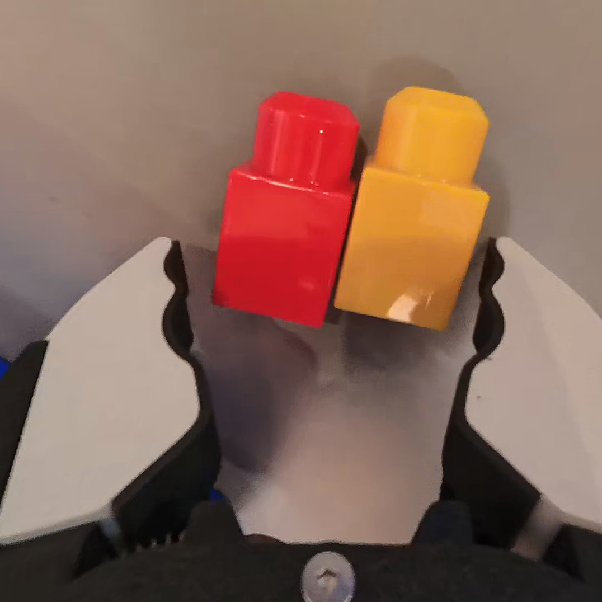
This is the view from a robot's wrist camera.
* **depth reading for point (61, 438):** 7.3 cm.
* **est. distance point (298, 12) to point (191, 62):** 3.5 cm.
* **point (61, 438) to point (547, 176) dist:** 13.6 cm.
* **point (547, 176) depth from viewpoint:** 12.7 cm.
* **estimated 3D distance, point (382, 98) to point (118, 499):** 11.6 cm.
